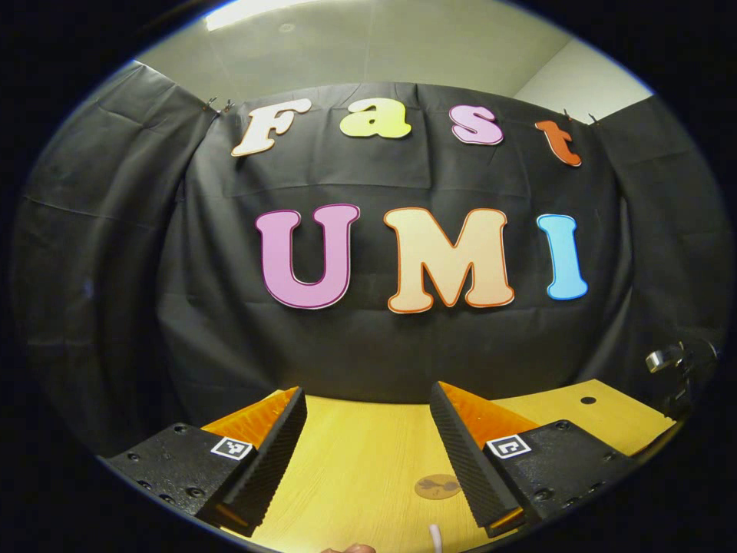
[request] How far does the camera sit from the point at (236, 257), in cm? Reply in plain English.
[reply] Judging by eye, the point at (236, 257) is 67.3 centimetres from the camera.
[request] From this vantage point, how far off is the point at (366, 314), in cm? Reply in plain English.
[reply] Along the camera's viewing axis, the point at (366, 314) is 62.7 centimetres out.
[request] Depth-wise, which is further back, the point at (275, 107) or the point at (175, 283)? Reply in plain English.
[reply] Of the point at (275, 107) and the point at (175, 283), the more distant from the viewpoint is the point at (275, 107).
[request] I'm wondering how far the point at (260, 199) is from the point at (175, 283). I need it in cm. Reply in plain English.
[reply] Going straight from the point at (175, 283) to the point at (260, 199) covers 45.7 centimetres.
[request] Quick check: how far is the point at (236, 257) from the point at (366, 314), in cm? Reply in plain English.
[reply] The distance separating the point at (236, 257) and the point at (366, 314) is roughly 44.0 centimetres.
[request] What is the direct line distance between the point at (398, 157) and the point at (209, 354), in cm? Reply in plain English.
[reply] distance from the point at (398, 157) to the point at (209, 354) is roughly 93.3 centimetres
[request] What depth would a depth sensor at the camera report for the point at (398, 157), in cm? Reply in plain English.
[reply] From the viewpoint of this photo, the point at (398, 157) is 67.2 centimetres away.
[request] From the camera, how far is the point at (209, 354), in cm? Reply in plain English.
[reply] The z-distance from the camera to the point at (209, 354) is 64.4 centimetres.
